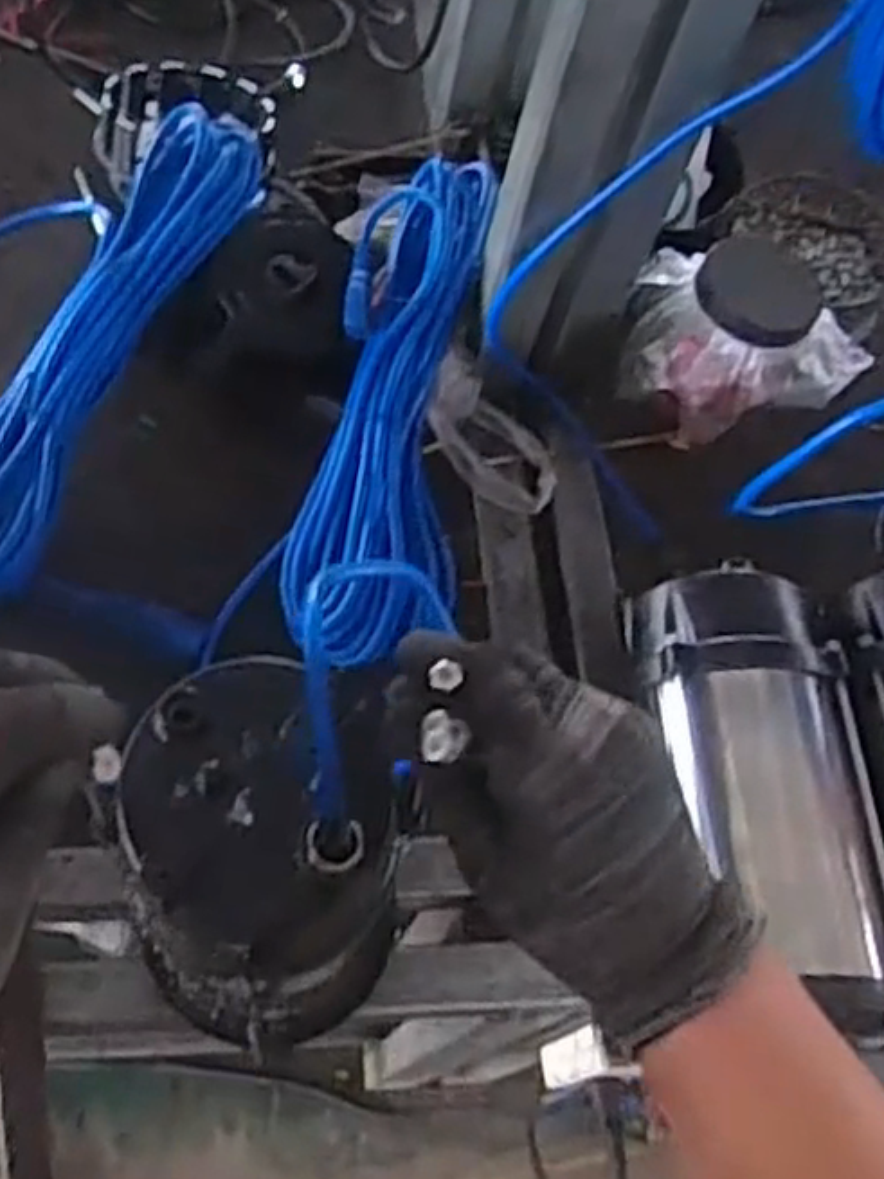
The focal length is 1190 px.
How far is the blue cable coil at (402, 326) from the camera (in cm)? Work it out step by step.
Edges: (418, 170), (367, 667)
Real span ≈ 33.6 cm
Span in pixels = sqrt((418 - 367)^2 + (667 - 170)^2) = 500 px
Depth = focal length * real span / span in pixels = 1190 * 33.6 / 500 = 80.0 cm
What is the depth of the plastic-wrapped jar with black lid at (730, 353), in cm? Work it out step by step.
Edges: (619, 358), (873, 358)
Real span ≈ 18.1 cm
Span in pixels = 873 - 619 = 254 px
Depth = focal length * real span / span in pixels = 1190 * 18.1 / 254 = 84.8 cm
